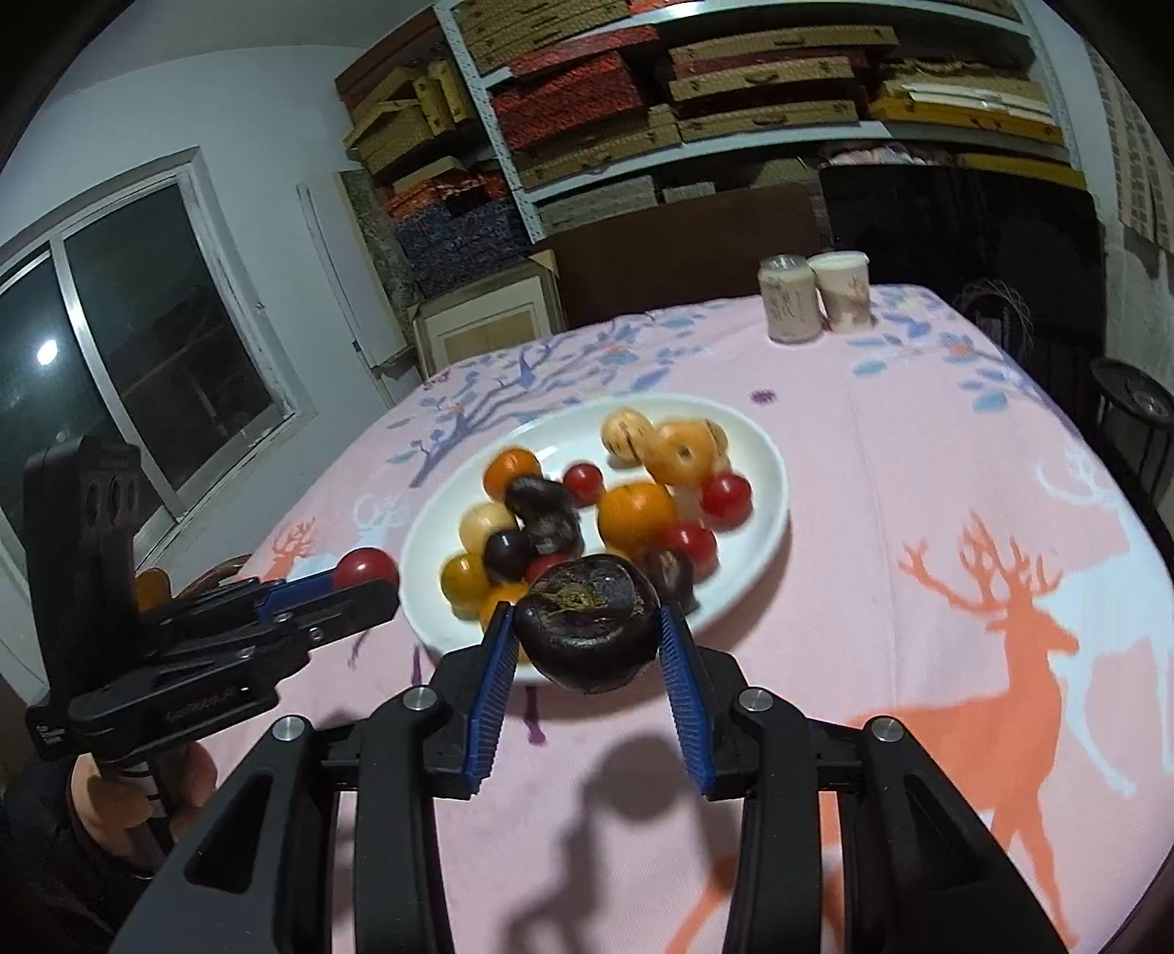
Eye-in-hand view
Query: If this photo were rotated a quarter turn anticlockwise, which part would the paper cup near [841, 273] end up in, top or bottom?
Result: top
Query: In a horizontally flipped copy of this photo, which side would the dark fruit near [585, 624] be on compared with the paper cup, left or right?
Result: right
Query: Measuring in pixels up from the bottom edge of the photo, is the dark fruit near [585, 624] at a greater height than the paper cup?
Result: no
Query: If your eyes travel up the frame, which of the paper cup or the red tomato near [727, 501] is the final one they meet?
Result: the paper cup
